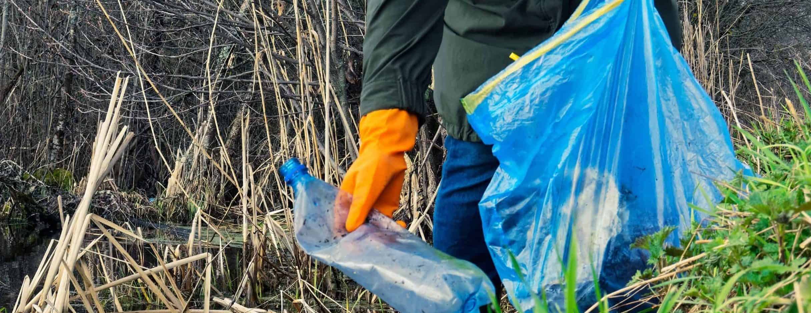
How far does the camera sit from the blue jeans near <465, 204> (meters)?
=> 1.78 m
the depth at the orange rubber glove near <379, 163> (meters)?
=> 1.71 m
Depth to the jacket cuff near <393, 97>, please. Report lengths in meters.
=> 1.72 m
